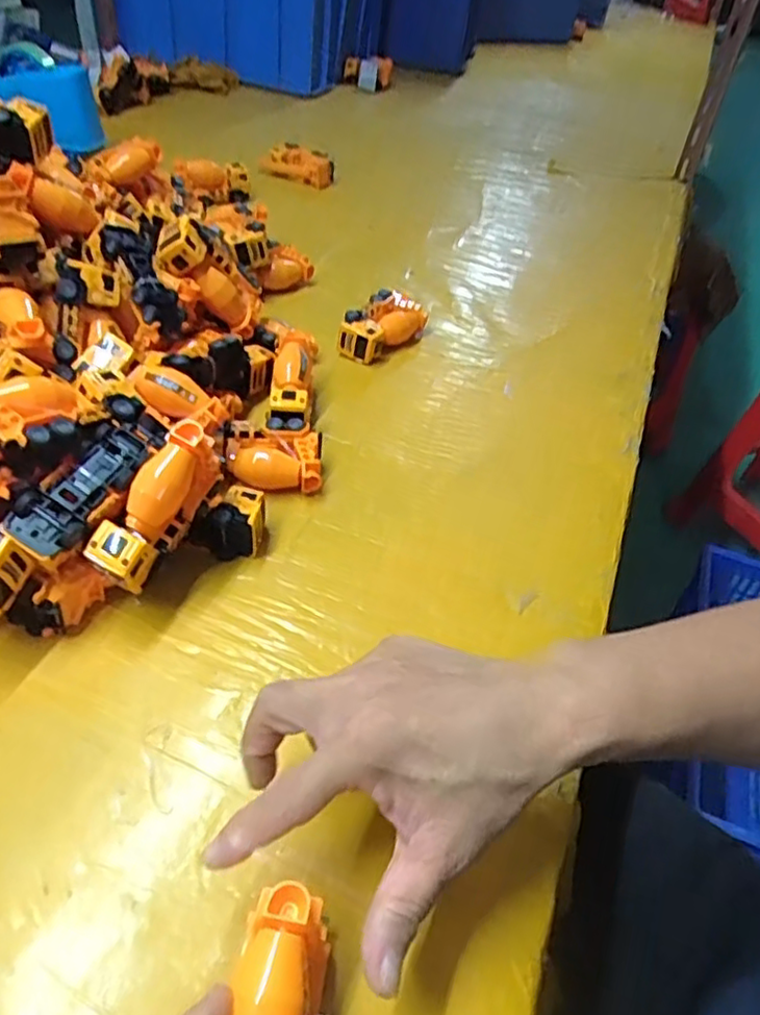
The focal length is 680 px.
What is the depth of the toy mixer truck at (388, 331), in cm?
70.3
